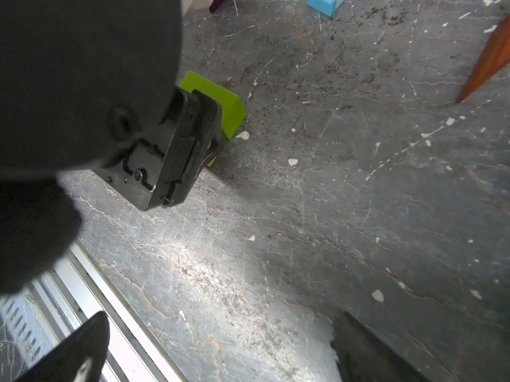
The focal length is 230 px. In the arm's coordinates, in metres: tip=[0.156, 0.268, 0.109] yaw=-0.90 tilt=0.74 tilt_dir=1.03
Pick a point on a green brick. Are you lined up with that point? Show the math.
Green brick: at (234, 113)
Spot straight below the gripper: (264, 285)
Offset right in the picture: about -0.018 m
Offset up in the picture: about 0.135 m
Picture right, in the arm's axes = (cos(yaw), sin(yaw)) = (cos(-0.90), sin(-0.90)) = (0.622, -0.783)
Picture up, in the arm's axes = (-sin(yaw), cos(yaw)) = (0.783, 0.622)
Move = offset right * picture right + offset up * picture up = -0.018 * (0.622, -0.783) + 0.135 * (0.783, 0.622) = (0.095, 0.098) m
Goal = tip + move = (0.156, 0.268) + (0.095, 0.098) = (0.251, 0.366) m
Length of the move = sqrt(0.095^2 + 0.098^2) = 0.136 m
Lined up (within 0.02 m)? 0.136 >= 0.02, so no
